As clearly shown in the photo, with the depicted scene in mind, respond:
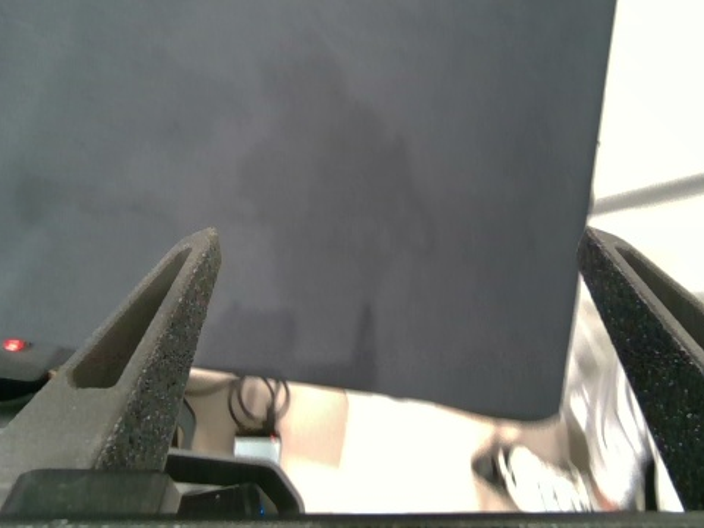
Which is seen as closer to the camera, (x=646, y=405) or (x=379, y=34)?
(x=646, y=405)

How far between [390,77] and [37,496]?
371mm

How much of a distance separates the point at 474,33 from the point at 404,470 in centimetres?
104.1

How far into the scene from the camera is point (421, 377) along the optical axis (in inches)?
14.75

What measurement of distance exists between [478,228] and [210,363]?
9.17 inches

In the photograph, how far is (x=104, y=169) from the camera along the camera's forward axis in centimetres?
33.2

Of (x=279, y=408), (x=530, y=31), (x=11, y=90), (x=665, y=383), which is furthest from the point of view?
(x=279, y=408)

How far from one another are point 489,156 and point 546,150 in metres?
0.054

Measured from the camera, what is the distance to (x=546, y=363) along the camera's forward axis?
397 mm

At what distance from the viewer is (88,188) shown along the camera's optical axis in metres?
0.329

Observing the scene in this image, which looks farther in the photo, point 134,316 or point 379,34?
point 379,34

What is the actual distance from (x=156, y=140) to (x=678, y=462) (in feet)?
1.134

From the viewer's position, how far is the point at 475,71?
1.286 ft

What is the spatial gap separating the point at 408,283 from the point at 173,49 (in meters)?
0.245

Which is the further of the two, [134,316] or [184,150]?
[184,150]

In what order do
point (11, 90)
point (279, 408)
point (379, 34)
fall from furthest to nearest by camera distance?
point (279, 408), point (379, 34), point (11, 90)

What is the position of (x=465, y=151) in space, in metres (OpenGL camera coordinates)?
(0.093, 0.092, -0.388)

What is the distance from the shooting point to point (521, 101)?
1.311ft

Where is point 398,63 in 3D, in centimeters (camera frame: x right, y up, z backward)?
(3.7, 16.0, -37.8)

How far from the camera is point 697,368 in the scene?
0.079 m

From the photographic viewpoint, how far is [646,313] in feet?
0.308

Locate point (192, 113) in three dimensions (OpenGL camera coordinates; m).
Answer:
(-0.115, 0.109, -0.345)

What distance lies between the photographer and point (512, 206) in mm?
395
